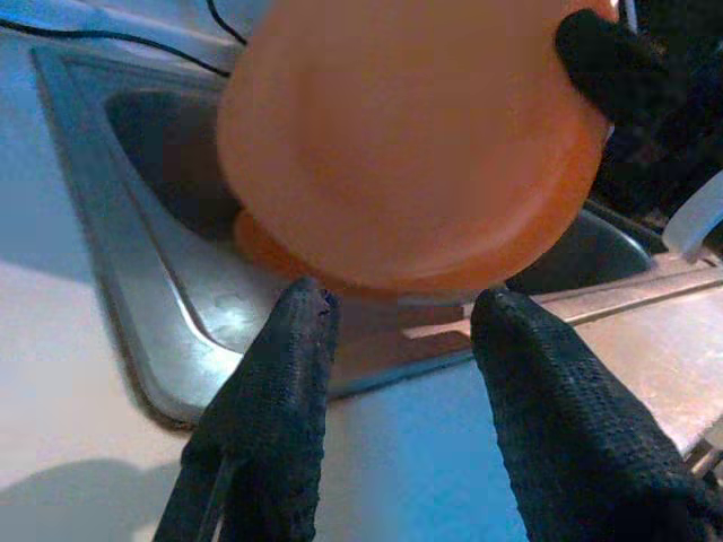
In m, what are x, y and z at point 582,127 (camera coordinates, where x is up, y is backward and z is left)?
(0.058, -0.179, -0.083)

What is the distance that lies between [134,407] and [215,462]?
0.079 metres

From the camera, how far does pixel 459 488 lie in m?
0.143

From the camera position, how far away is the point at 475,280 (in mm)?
184

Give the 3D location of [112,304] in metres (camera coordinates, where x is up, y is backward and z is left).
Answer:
(-0.010, -0.151, 0.087)

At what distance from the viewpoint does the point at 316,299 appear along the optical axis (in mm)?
91

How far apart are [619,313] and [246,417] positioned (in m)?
0.322

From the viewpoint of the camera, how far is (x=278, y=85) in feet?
0.759

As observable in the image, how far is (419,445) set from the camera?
15.1 centimetres

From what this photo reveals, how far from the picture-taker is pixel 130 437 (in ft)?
0.384

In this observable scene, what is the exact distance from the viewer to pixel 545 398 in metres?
0.067

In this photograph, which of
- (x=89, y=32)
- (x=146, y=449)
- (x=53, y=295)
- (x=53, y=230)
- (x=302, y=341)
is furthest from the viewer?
(x=89, y=32)

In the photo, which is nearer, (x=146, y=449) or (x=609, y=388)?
(x=609, y=388)

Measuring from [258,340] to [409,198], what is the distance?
134 millimetres

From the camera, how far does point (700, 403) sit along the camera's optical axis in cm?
25.3

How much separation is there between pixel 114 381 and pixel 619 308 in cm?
31.8

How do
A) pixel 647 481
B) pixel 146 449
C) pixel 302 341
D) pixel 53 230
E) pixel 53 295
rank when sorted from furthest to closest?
pixel 53 230 > pixel 53 295 > pixel 146 449 > pixel 302 341 > pixel 647 481

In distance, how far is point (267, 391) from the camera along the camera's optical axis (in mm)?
65

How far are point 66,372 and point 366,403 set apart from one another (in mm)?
92

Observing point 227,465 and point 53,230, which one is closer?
point 227,465

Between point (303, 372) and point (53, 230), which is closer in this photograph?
point (303, 372)

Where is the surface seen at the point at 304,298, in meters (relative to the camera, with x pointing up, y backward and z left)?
(-0.005, -0.089, 0.013)

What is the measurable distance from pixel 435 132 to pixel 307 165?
6.3cm
